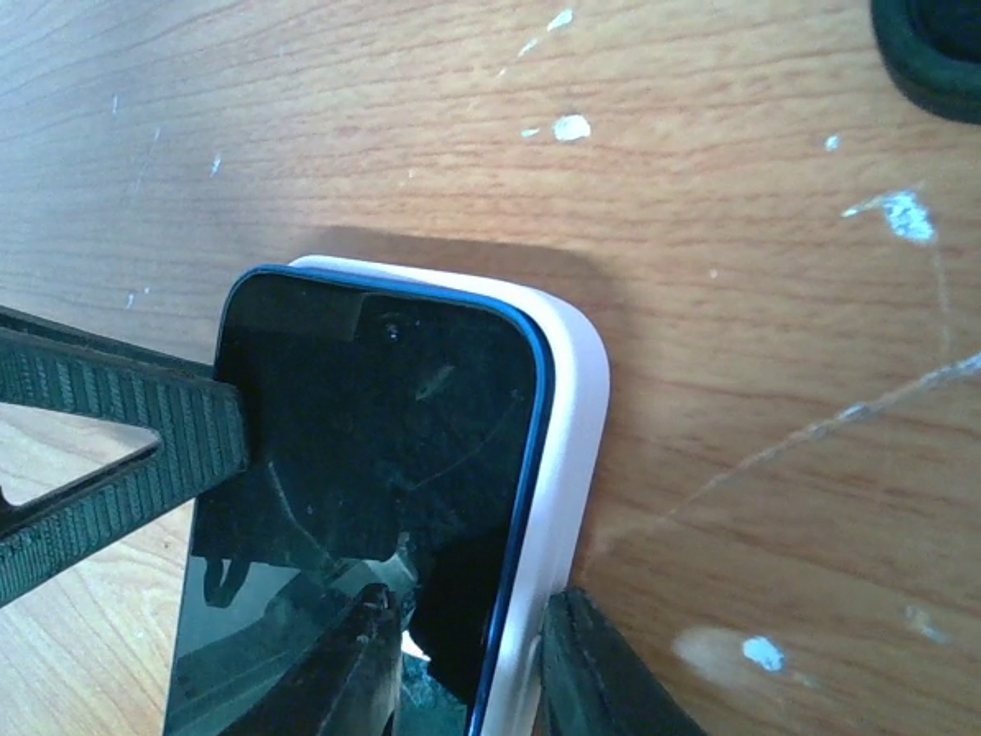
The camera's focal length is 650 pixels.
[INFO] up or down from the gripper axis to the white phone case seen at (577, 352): up
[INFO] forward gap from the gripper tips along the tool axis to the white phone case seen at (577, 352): 8 mm
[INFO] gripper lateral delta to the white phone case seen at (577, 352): 13 mm right
